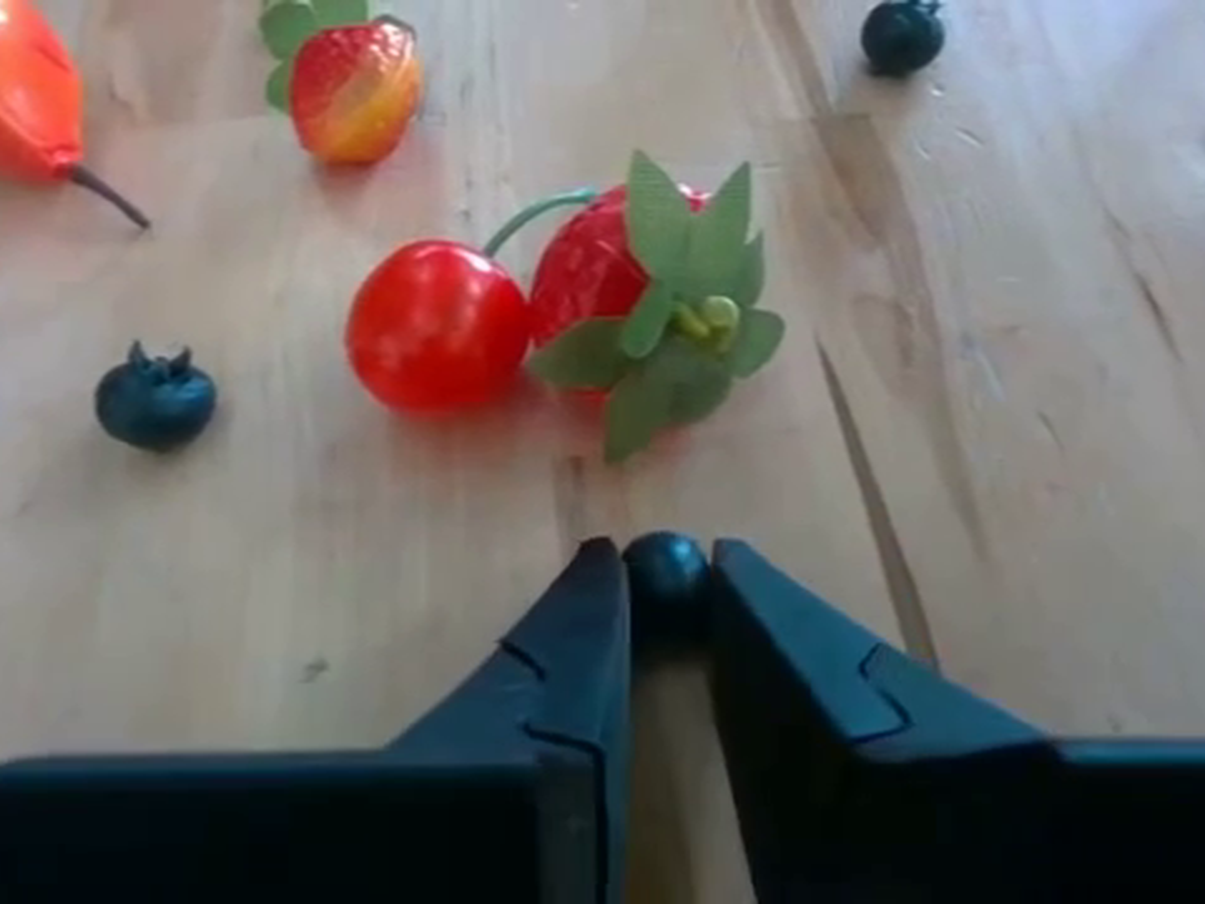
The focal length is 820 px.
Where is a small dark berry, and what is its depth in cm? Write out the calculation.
Position in the image: (666, 571)
Edges: (663, 534), (676, 656)
Size in pixels = √((676 − 663)² + (656 − 534)²) = 123 px
Actual size ≈ 1.6 cm
Depth = focal length × actual size / size in pixels = 820 × 1.6 / 123 = 10.7 cm
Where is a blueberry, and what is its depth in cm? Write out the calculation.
Position in the image: (154, 398)
Edges: (118, 440), (191, 361)
Size in pixels = √((191 − 118)² + (440 − 361)²) = 108 px
Actual size ≈ 1.5 cm
Depth = focal length × actual size / size in pixels = 820 × 1.5 / 108 = 11.4 cm
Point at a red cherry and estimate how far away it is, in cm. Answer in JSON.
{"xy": [438, 322], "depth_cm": 11.1}
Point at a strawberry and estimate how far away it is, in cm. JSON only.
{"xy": [636, 272], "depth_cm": 10.2}
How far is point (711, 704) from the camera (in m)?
0.104
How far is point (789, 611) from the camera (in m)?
0.084
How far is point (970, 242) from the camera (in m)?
0.136
